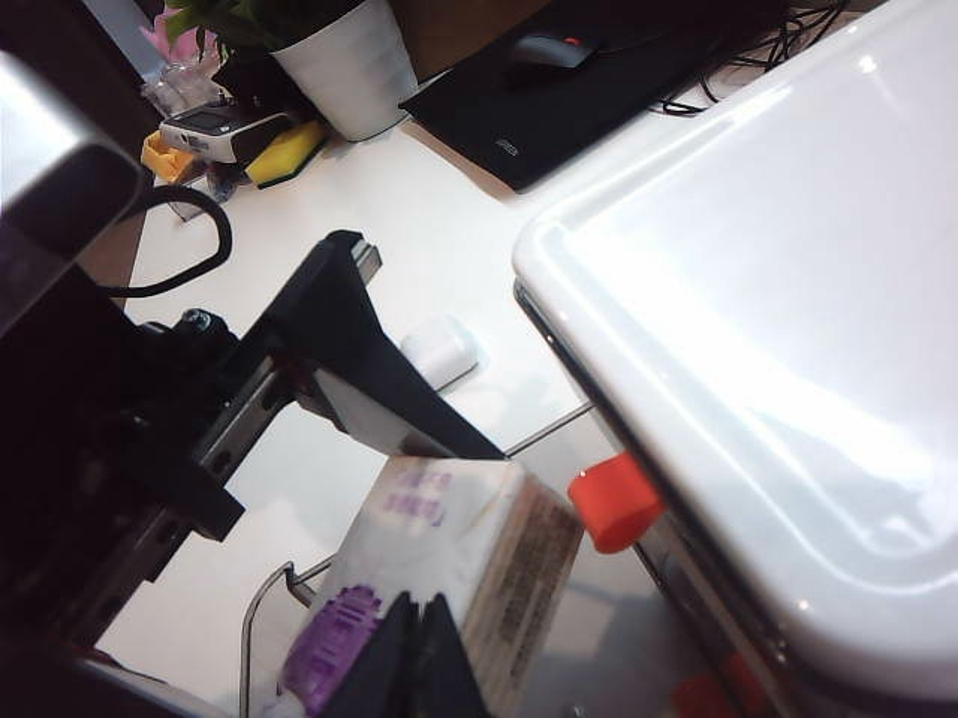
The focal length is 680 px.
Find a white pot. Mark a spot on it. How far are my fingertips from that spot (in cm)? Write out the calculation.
Where the fingertips would meet: at (424, 621), depth ≈ 9.6 cm
White pot: at (351, 66), depth ≈ 81.0 cm
Forward = object depth - fingertip depth = 81.0 - 9.6 = 71.4 cm
Right of the fingertips ≈ -15.3 cm
Down from the fingertips ≈ -38.2 cm
Straight-line distance = √(forward² + right² + down²) = √(71.4² + (-15.3)² + (-38.2)²) = 82.4 cm
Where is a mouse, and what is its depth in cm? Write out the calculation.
Position in the image: (541, 56)
Edge pixels: (551, 33), (551, 78)
Span in the image = 78 - 33 = 45 px
True span ≈ 4.1 cm
Depth = focal length · true span / span in the image = 680 · 4.1 / 45 = 62.0 cm
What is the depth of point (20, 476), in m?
0.153
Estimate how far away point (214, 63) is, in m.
1.052
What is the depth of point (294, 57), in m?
0.808
